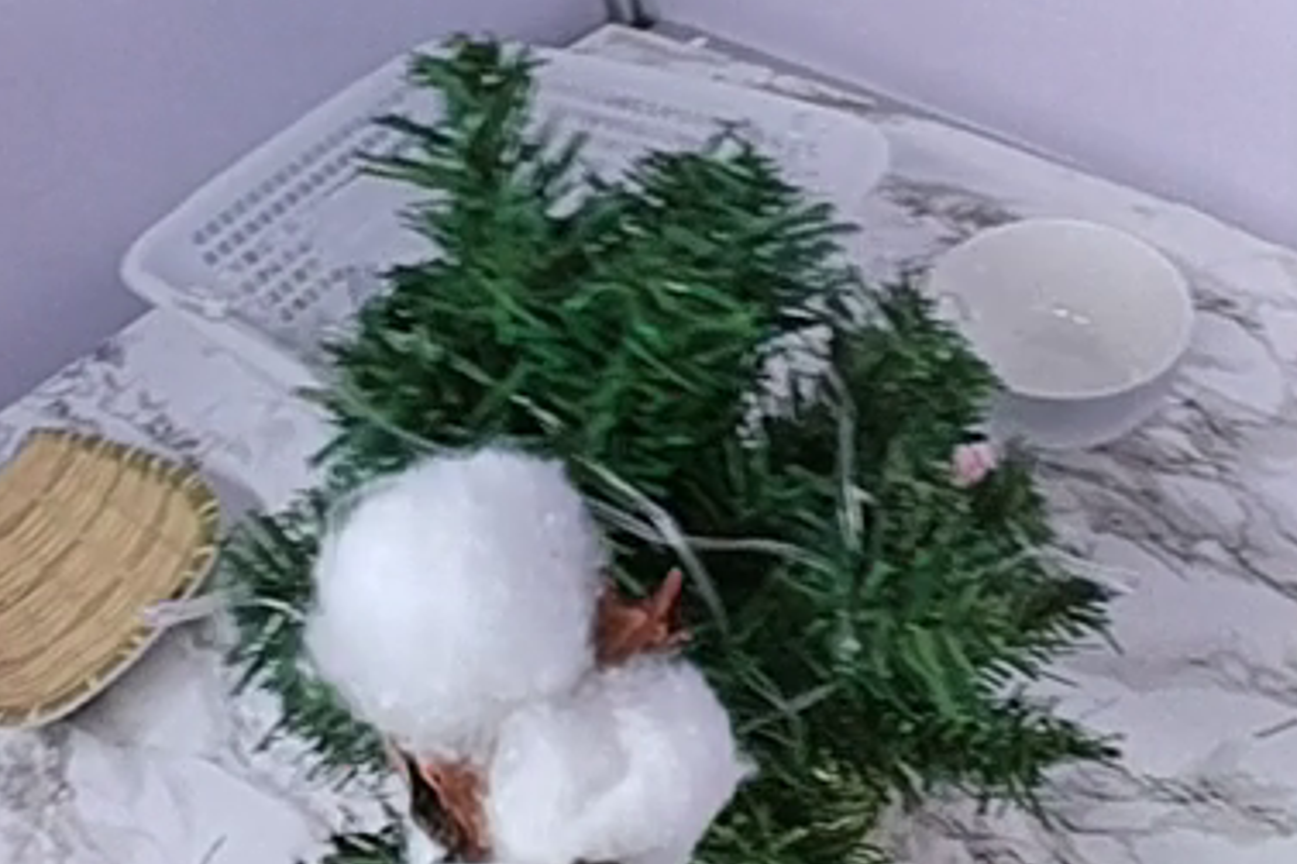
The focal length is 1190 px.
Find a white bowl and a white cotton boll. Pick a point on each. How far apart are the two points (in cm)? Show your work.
White bowl: pixel (1071, 308), depth ≈ 50.5 cm
White cotton boll: pixel (459, 573), depth ≈ 9.5 cm
Offset across the image ≈ 25.0 cm
Depth offset = 50.5 - 9.5 = 41.0 cm
Distance = √(offset across the image² + depth offset²) = √(25.0² + 41.0²) = 48.0 cm
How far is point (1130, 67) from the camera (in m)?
0.588
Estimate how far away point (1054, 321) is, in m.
0.508
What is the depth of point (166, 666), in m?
0.529
